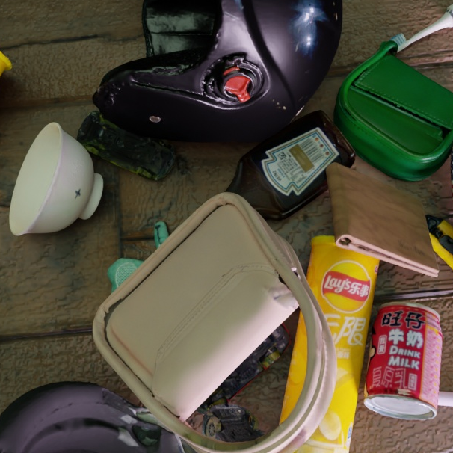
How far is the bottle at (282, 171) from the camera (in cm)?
70.8
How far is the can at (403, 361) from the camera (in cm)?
64.1
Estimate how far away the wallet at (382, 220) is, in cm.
66.4
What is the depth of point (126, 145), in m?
0.71
